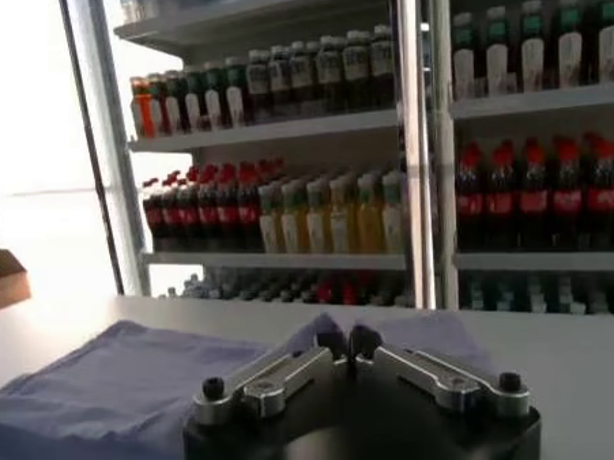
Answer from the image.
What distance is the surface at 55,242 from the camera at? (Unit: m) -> 2.72 m
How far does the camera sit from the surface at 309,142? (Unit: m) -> 1.54 m
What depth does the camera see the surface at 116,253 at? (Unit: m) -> 1.44 m
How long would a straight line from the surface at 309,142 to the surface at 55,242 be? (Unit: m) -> 1.93 m
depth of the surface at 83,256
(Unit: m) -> 2.64 m
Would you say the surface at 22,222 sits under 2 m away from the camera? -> no
